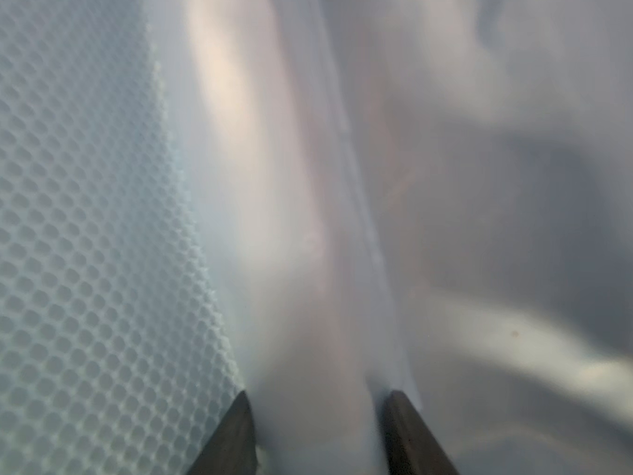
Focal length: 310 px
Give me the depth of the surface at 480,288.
Around 18.0 centimeters.
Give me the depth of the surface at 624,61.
Around 17.1 centimeters.
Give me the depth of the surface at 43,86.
Around 6.4 centimeters.
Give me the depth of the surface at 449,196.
Around 18.7 centimeters.
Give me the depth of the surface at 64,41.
Around 6.7 centimeters.
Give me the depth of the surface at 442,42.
Around 19.6 centimeters.
